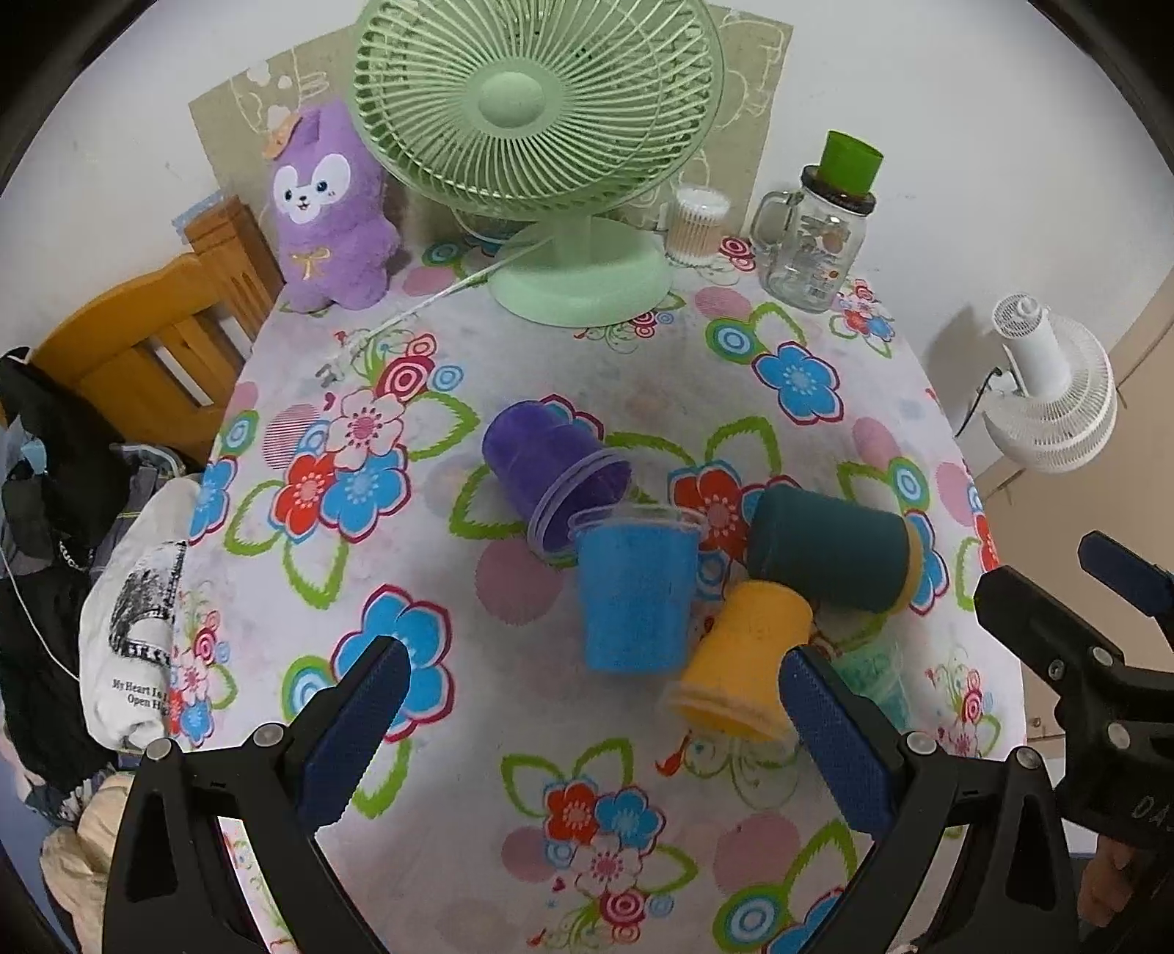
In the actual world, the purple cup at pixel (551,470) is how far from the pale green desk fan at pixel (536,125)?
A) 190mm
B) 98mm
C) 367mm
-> A
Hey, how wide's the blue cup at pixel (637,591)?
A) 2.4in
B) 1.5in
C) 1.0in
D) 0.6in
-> A
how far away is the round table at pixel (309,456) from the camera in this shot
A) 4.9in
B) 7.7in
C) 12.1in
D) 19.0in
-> C
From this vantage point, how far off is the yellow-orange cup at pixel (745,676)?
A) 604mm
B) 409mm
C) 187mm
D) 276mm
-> C
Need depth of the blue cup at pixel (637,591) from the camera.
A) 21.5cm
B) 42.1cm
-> A
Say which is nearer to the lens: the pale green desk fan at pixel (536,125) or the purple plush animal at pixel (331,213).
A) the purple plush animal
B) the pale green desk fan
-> B
